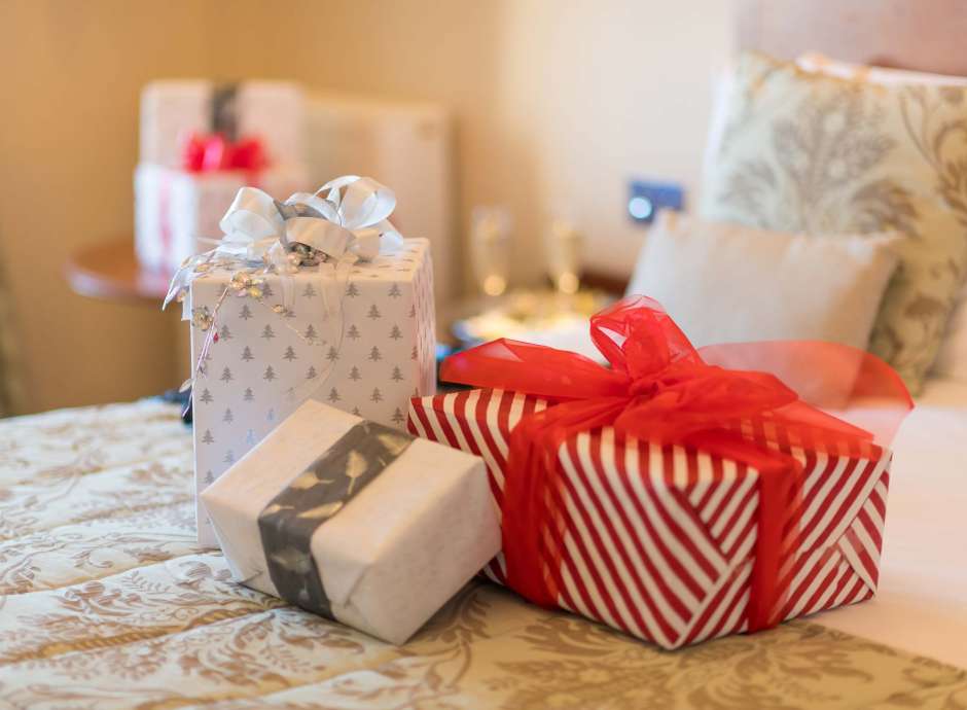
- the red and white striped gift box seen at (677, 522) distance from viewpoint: 1.1 m
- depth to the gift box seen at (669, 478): 1.1 m
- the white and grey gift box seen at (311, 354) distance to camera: 1.3 m
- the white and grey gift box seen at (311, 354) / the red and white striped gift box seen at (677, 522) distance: 0.3 m
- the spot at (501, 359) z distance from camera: 1.3 m
